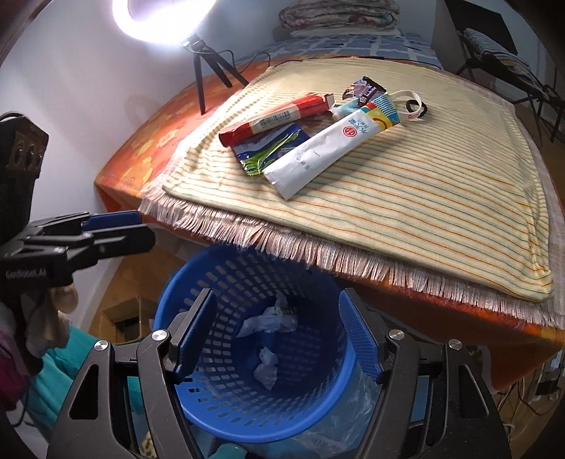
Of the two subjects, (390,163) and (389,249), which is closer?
(389,249)

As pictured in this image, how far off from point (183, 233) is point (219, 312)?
170 mm

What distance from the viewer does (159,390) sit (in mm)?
45

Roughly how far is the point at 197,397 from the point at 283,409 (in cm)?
12.0

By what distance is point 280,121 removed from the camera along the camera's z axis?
22.5 cm

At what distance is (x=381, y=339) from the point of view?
0.07 m

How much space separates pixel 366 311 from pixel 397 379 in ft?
0.14

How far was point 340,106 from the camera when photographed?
0.25m

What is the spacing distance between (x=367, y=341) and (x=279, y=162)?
180 millimetres

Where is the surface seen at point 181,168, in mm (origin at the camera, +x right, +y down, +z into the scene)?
(-141, -97, 286)

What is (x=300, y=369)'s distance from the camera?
0.37 meters

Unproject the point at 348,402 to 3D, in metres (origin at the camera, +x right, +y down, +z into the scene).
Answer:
(0.135, 0.322, 0.308)

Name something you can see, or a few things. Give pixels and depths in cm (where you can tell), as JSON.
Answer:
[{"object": "ring light", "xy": [165, 21]}, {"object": "basket", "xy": [219, 399], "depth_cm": 23.1}]

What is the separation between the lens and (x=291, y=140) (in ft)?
0.72

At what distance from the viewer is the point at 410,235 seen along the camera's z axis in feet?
0.51

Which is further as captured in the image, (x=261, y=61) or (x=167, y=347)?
(x=261, y=61)

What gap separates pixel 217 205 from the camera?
0.743 ft

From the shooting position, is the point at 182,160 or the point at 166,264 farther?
the point at 166,264
